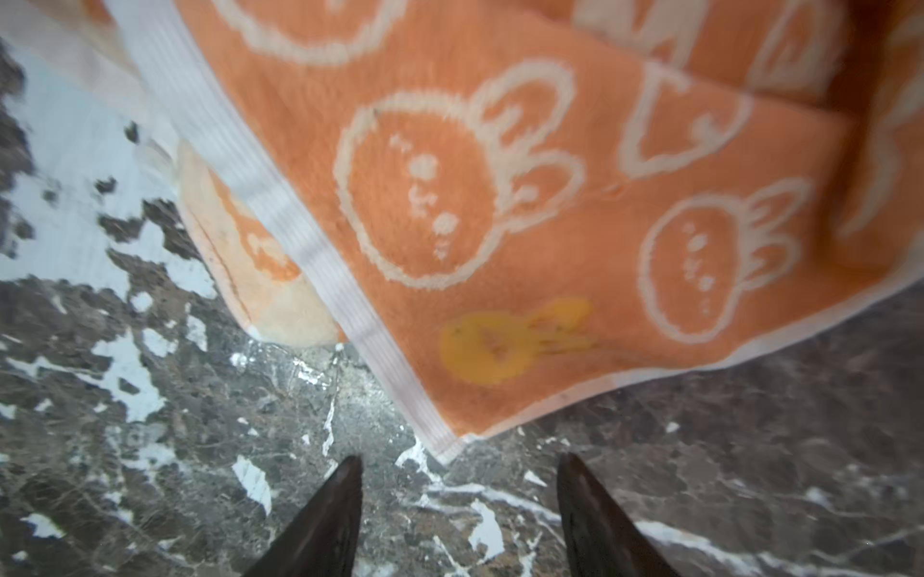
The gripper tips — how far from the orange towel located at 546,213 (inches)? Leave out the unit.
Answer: 3.0
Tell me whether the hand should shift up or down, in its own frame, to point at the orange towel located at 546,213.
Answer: up
